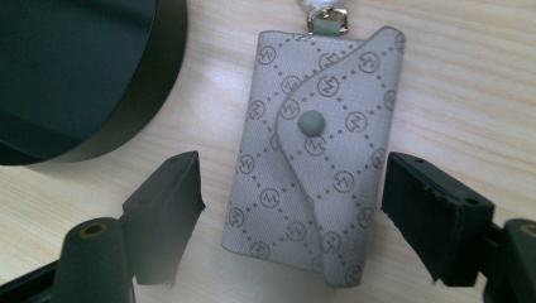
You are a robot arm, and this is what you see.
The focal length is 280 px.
[request] Which would you need a smaller bag to carry, the round snap or the key pouch?
[reply] the round snap
[request] Reading the picture as a north-up map, is the metal clasp further south than the key pouch?
[reply] no
